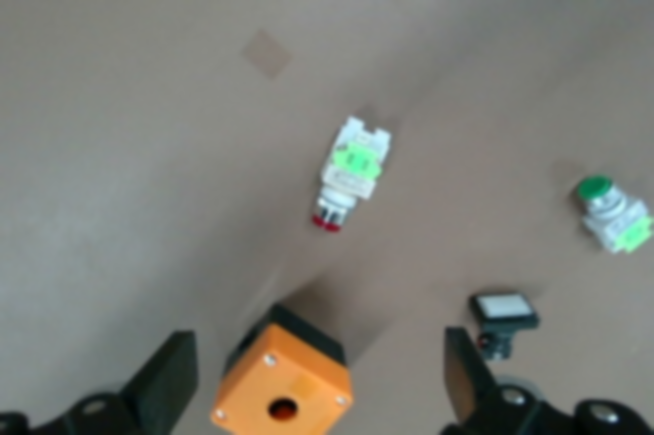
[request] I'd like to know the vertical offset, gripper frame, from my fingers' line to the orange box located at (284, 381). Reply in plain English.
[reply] In the tool frame, the up-or-down offset from the tool line to the orange box located at (284, 381) is 9.1 cm down.
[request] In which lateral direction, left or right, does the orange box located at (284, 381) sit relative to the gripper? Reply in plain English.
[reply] With respect to the fingers, the orange box located at (284, 381) is located on the left.
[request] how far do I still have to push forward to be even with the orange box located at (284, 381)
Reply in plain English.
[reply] Along where the gripper points, the separation between its tips and the orange box located at (284, 381) is 12.2 cm.
